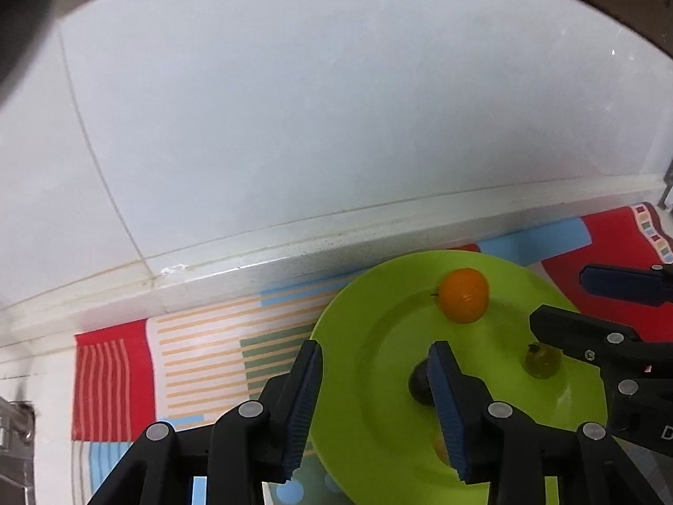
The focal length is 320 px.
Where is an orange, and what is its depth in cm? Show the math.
Location: (465, 294)
Edges: (463, 268), (463, 323)
Apparent size = 323 - 268 = 55 px
Real size ≈ 4.0 cm
Distance = focal length × real size / apparent size = 320 × 4.0 / 55 = 23.3 cm
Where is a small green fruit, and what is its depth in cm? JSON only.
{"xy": [543, 363], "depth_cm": 19.2}
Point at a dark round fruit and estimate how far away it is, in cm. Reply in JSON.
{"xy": [419, 381], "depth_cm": 19.3}
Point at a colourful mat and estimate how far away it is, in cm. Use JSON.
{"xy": [116, 374], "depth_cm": 18.3}
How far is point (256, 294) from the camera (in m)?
0.24
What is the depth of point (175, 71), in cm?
12.4
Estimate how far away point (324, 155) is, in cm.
19.8
